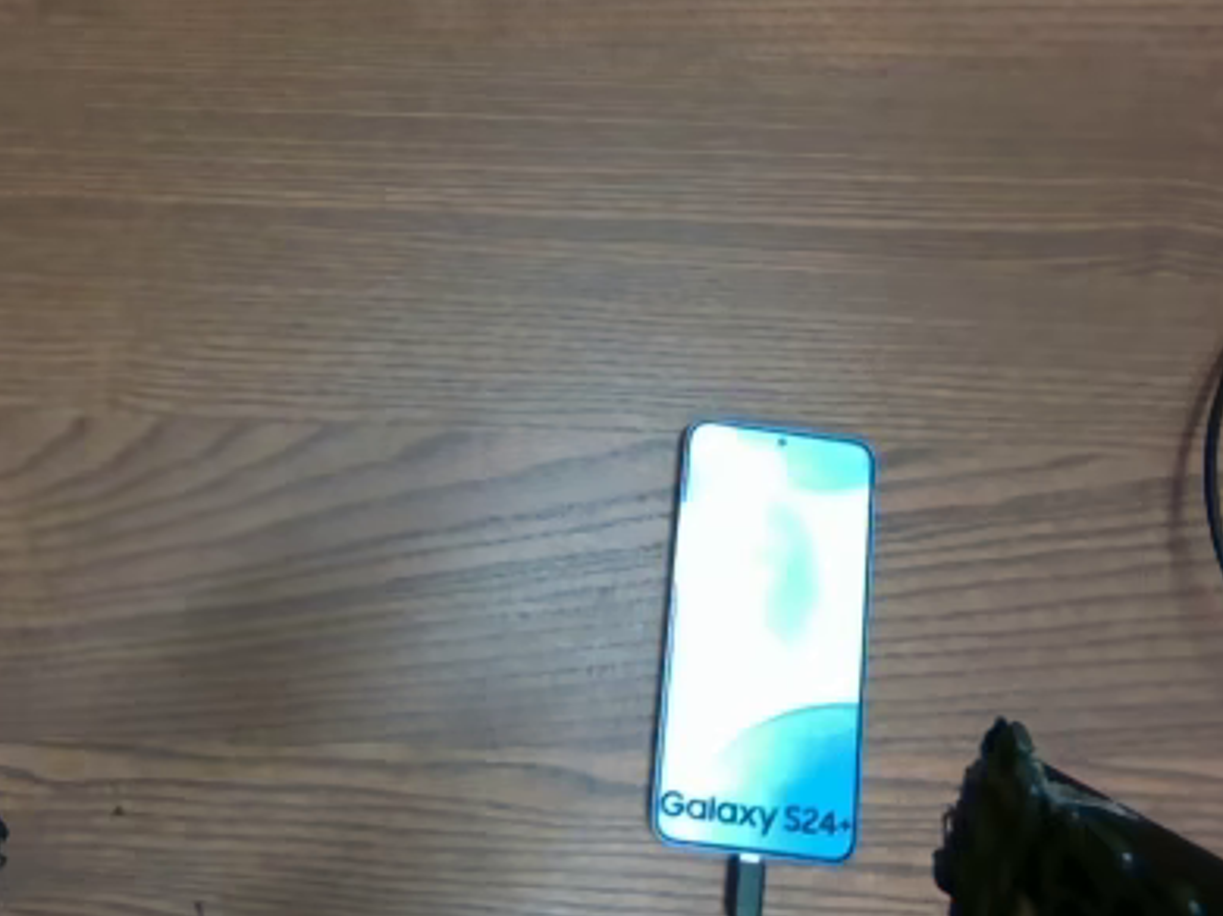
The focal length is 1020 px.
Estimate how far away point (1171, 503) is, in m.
0.413
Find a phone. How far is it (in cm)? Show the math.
Pixel: (776, 512)
Edge pixels: (751, 850), (787, 431)
Size in pixels = sqrt((787 - 751)^2 + (850 - 431)^2) = 421 px
Real size: about 15.7 cm
Distance from the camera = focal length * real size / size in pixels = 1020 * 15.7 / 421 = 38.0 cm
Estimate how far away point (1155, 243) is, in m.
0.438
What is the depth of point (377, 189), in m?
0.421
